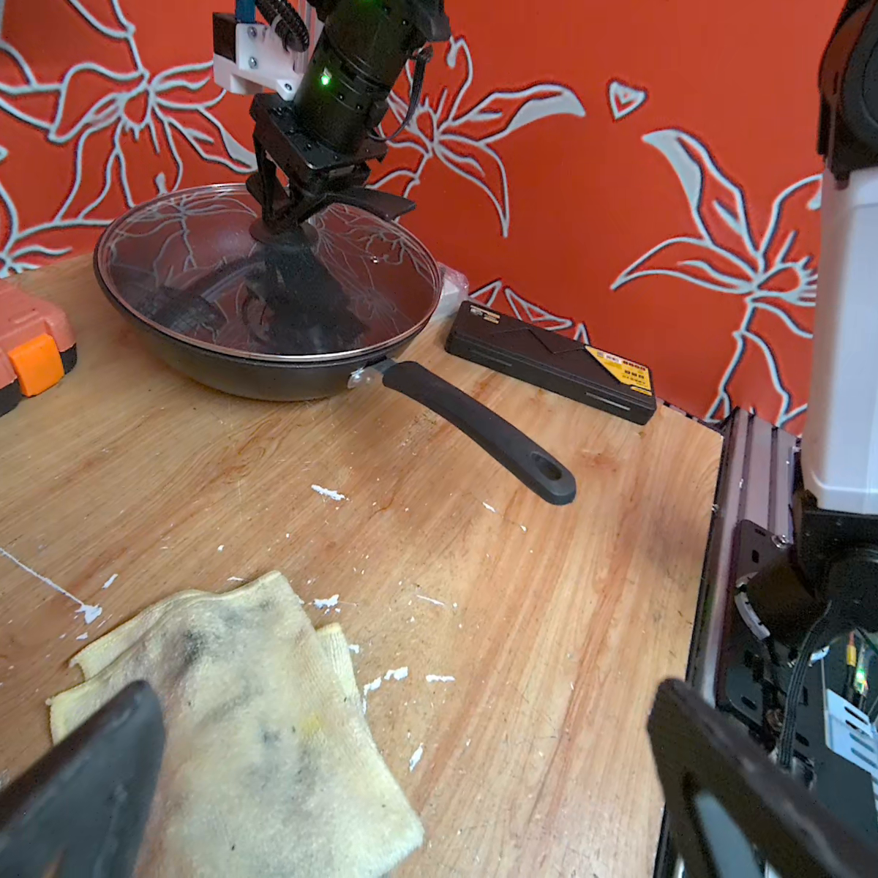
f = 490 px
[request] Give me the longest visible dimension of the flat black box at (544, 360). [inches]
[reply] 9.8 inches
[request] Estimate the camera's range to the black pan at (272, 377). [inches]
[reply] 15.5 inches
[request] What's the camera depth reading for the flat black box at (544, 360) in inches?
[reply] 22.6 inches
